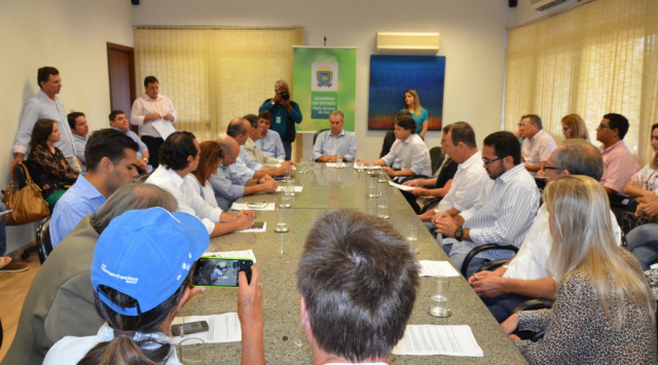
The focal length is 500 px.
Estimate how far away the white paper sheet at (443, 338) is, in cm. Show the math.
Edge pixels: (393, 348), (483, 350)
True size ~ 28.8 cm
Apparent size = sqrt((483 - 393)**2 + (350 - 348)**2) = 90 px
Distance = focal length * true size / apparent size = 500 * 28.8 / 90 = 160.0 cm
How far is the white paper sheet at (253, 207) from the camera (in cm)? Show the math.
Edge pixels: (231, 206), (275, 206)
True size ~ 32.4 cm
Apparent size = 275 - 231 = 44 px
Distance = focal length * true size / apparent size = 500 * 32.4 / 44 = 368.2 cm
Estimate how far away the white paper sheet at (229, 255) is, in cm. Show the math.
Edge pixels: (204, 253), (256, 260)
True size ~ 26.6 cm
Apparent size = sqrt((256 - 204)**2 + (260 - 253)**2) = 52 px
Distance = focal length * true size / apparent size = 500 * 26.6 / 52 = 255.8 cm
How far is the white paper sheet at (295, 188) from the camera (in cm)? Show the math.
Edge pixels: (277, 188), (302, 189)
True size ~ 22.4 cm
Apparent size = sqrt((302 - 277)**2 + (189 - 188)**2) = 25 px
Distance = focal length * true size / apparent size = 500 * 22.4 / 25 = 448.0 cm
